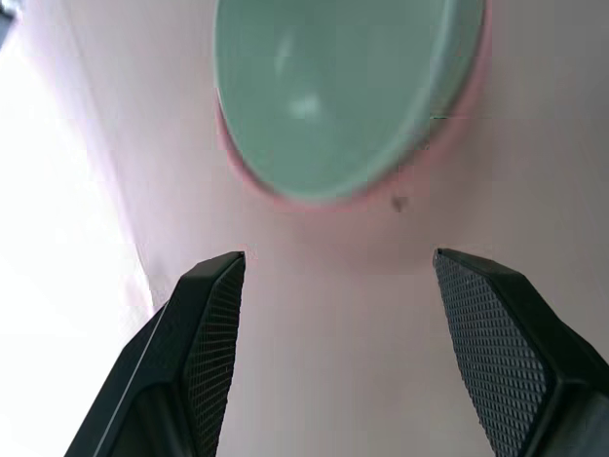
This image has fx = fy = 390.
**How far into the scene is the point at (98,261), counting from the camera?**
Its depth is about 36.1 cm.

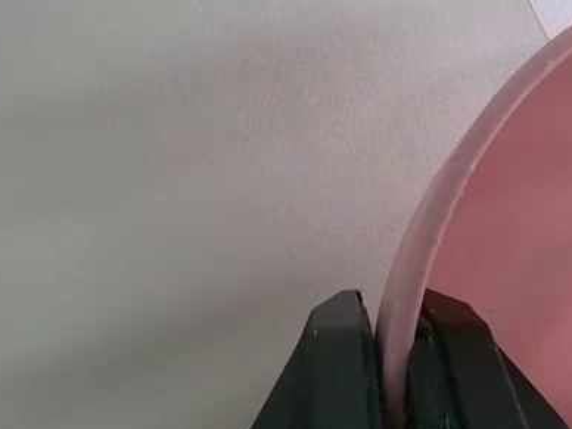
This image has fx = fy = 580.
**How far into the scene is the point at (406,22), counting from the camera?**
Its depth is about 17.0 cm.

